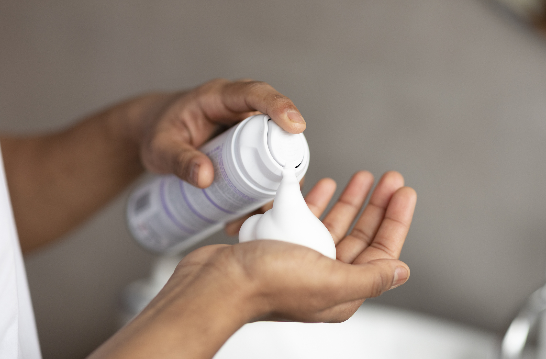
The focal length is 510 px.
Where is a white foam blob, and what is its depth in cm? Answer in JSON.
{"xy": [289, 220], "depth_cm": 31.9}
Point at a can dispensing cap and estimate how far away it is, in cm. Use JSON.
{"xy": [284, 145], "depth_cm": 34.5}
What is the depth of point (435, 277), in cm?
74.9
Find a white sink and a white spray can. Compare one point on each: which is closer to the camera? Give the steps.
White sink: at (362, 337), depth ≈ 58.7 cm
White spray can: at (228, 191), depth ≈ 36.9 cm
Comparison: 36.9 < 58.7
Closer: white spray can
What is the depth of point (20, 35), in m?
0.795
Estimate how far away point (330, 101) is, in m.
0.763
